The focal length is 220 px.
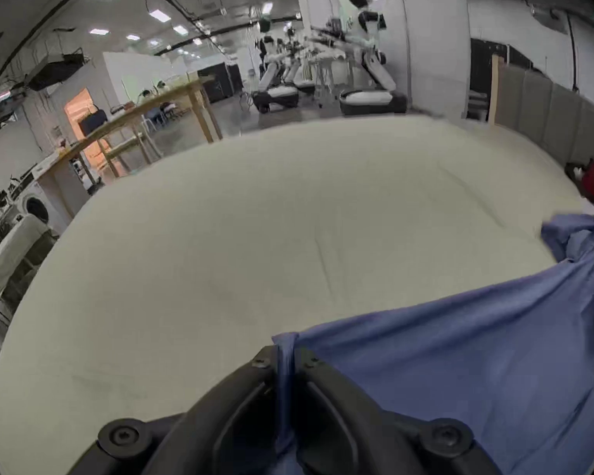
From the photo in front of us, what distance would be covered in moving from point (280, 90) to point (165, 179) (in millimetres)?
3083

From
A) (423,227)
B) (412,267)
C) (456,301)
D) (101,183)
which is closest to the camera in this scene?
(456,301)

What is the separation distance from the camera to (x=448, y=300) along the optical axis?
19.4 cm

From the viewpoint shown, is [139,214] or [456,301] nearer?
[456,301]

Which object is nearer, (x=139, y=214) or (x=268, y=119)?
(x=139, y=214)

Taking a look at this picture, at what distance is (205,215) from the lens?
388 mm

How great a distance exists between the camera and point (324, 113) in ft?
8.72

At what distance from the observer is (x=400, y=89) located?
257.4 cm

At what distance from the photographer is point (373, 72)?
1.79 meters

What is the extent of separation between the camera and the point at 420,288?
22.1 cm

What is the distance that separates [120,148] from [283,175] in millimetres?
2688

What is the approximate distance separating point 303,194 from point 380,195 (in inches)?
5.31

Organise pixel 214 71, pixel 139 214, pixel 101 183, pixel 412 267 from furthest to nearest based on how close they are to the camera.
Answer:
pixel 214 71 > pixel 101 183 > pixel 139 214 > pixel 412 267

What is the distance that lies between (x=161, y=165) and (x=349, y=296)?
0.82m

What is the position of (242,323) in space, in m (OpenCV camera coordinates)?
(-0.058, 0.092, 0.219)

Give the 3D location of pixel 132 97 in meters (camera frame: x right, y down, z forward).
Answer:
(-4.706, -4.250, 4.414)

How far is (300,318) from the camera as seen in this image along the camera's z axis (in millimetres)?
217

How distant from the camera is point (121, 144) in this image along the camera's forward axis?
191.9cm

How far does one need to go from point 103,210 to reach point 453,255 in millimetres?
912

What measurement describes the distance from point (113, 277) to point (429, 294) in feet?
1.60

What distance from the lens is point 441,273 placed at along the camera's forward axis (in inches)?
9.05

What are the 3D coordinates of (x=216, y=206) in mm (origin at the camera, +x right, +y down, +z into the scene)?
(-153, -61, 403)

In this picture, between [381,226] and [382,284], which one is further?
[381,226]
